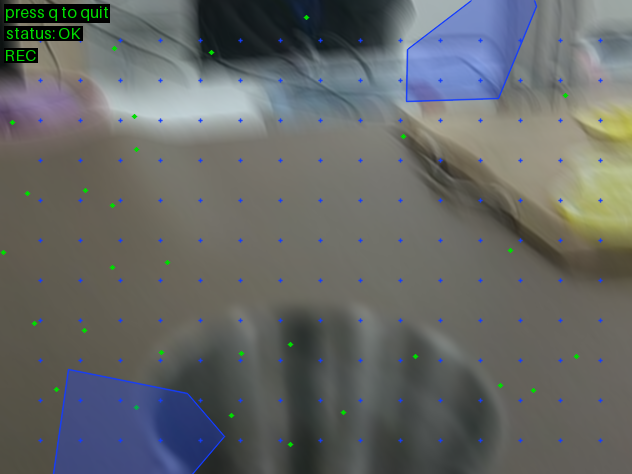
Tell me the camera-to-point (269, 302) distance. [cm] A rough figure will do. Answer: I'd say 39 cm.
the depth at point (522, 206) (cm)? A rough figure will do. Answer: Depth: 47 cm.
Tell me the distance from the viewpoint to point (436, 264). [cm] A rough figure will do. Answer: I'd estimate 43 cm.
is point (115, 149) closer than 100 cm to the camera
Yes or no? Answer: yes
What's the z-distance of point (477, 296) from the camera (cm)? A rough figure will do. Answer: The depth is 40 cm.
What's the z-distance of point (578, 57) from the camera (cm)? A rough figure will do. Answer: Its depth is about 69 cm.
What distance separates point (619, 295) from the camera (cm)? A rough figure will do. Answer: 40 cm.
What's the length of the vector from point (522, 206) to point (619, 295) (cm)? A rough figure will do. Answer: About 8 cm.
